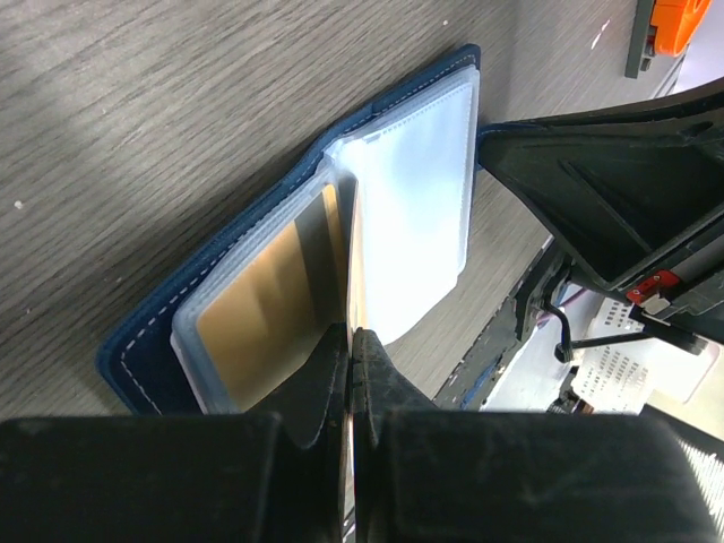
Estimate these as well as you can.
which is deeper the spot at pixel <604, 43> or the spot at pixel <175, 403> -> The spot at pixel <604, 43>.
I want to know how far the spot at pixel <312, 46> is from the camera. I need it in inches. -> 4.8 inches.
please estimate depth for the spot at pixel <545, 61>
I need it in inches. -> 9.7 inches.
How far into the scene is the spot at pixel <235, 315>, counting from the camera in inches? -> 4.6 inches.
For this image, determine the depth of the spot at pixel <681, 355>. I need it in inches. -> 26.3 inches.
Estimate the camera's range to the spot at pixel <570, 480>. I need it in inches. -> 1.2 inches.
